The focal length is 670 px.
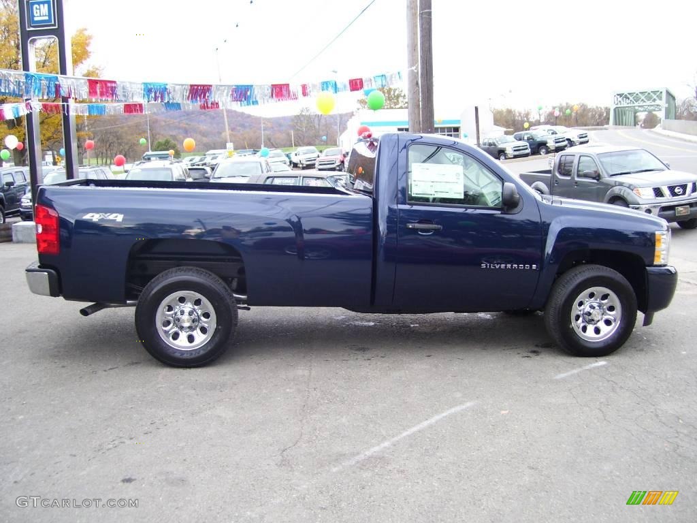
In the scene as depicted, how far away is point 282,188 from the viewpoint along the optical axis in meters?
6.54

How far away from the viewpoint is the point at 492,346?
6504 mm

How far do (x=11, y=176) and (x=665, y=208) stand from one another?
20080 mm

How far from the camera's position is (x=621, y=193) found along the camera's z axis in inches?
517

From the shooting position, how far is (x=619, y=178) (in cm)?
1335

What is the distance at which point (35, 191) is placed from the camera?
553 inches

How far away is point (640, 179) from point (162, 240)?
1045 centimetres

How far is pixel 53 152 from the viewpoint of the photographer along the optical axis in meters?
48.1

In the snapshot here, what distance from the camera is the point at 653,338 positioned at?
6.75 m

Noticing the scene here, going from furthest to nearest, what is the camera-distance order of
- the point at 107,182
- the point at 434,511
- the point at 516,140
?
the point at 516,140 > the point at 107,182 > the point at 434,511

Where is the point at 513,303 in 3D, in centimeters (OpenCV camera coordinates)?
(152, 38, 614)

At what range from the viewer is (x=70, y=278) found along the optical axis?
5719mm

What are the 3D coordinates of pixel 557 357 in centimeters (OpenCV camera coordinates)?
(193, 89, 616)

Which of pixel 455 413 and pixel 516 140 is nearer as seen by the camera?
pixel 455 413

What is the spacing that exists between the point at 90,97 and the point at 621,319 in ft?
32.4

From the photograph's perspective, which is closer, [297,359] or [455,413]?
[455,413]

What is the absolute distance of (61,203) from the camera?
564cm

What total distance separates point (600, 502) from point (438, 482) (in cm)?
88

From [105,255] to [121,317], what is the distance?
2257 millimetres

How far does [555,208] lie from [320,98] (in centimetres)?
1276

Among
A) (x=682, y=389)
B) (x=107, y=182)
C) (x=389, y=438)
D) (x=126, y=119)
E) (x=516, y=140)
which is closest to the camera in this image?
(x=389, y=438)

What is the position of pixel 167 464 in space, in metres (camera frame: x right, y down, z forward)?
(-1.10, 1.24, 4.08)

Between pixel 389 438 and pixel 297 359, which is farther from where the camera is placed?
pixel 297 359
